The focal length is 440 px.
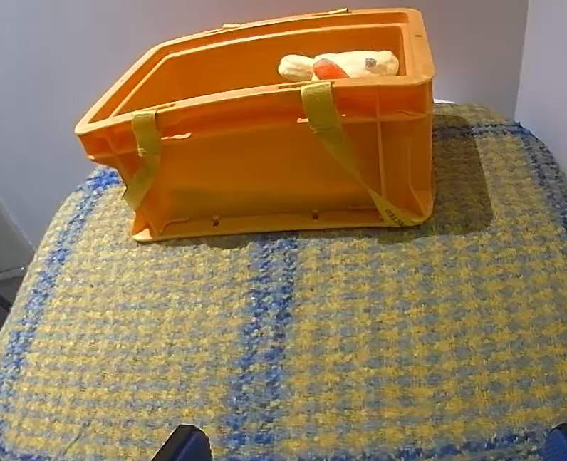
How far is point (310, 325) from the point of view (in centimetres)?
30.5

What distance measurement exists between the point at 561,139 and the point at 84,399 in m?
0.52

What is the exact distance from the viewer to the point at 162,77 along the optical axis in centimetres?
46.0

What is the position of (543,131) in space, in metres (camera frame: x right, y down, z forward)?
(0.302, -0.130, 0.452)

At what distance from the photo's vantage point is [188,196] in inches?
15.16

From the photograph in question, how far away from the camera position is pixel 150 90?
0.44 metres

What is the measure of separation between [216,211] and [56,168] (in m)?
0.47

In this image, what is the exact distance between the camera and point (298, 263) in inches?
13.91

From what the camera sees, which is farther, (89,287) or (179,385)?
(89,287)

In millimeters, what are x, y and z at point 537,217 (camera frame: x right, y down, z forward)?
(217, -17, 335)

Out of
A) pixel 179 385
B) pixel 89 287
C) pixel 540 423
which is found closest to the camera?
pixel 540 423

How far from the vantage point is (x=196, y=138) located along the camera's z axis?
329mm

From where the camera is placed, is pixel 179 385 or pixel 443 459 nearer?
pixel 443 459

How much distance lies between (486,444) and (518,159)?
311mm

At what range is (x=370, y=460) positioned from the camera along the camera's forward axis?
0.22 m

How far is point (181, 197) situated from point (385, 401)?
0.25 metres

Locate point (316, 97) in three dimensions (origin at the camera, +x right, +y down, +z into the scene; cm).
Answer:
(1.9, -8.9, 28.7)

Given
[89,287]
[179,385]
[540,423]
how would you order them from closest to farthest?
[540,423] → [179,385] → [89,287]

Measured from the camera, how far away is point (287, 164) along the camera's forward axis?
343mm

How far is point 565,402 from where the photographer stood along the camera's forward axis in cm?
20.9

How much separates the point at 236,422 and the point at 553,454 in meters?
0.21

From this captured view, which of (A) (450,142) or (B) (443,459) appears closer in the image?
(B) (443,459)

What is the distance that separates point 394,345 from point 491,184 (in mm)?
203
